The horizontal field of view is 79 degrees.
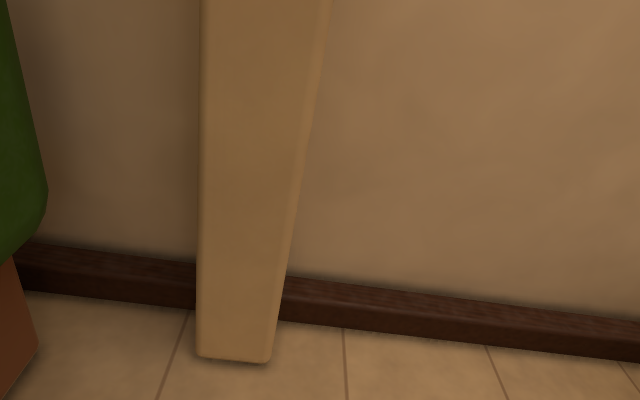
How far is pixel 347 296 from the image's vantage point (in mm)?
1494

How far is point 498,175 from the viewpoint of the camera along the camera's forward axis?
1330 millimetres

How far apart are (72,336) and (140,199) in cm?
50.8

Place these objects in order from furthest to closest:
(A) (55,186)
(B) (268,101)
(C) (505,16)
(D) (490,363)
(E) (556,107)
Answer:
(D) (490,363)
(A) (55,186)
(E) (556,107)
(C) (505,16)
(B) (268,101)

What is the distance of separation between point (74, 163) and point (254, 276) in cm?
75.3

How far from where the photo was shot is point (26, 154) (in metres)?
0.849

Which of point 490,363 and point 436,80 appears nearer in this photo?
point 436,80

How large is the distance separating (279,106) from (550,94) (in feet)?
2.859

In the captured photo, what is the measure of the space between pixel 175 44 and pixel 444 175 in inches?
37.14

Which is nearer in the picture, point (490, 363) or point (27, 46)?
point (27, 46)

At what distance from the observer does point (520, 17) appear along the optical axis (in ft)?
3.499

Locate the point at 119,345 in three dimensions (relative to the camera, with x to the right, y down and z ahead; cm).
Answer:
(-67.9, 49.3, 130.7)

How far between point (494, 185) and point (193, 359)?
3.932 ft

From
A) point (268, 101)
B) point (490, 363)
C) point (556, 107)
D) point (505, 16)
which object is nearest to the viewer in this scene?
point (268, 101)

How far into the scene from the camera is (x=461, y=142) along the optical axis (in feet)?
4.149

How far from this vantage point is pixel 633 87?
1.170m

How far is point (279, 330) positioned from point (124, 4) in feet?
3.859

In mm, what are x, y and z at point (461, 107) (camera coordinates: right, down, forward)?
(441, -288, 1202)

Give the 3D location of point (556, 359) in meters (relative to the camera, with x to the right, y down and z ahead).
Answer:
(0.979, 0.661, 1.598)

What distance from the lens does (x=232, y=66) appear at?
0.796 meters

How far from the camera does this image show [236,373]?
1.297 metres

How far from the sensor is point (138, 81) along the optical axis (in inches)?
45.60
